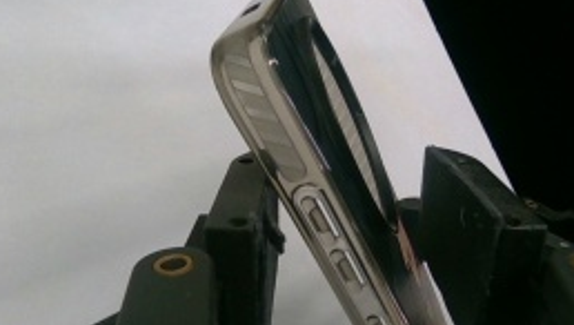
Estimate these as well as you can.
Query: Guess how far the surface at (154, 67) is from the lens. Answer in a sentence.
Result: The surface at (154, 67) appears at a camera distance of 243 mm.
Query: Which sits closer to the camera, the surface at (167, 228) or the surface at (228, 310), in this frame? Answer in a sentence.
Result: In the comparison between the surface at (167, 228) and the surface at (228, 310), the closer to the camera is the surface at (228, 310).
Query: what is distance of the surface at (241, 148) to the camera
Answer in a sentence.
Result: Along the camera's viewing axis, the surface at (241, 148) is 259 mm out.
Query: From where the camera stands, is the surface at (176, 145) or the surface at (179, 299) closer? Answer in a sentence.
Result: Of the surface at (176, 145) and the surface at (179, 299), nearest the camera position is the surface at (179, 299).
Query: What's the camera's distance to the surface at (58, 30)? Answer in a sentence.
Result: The surface at (58, 30) is at a depth of 218 mm.
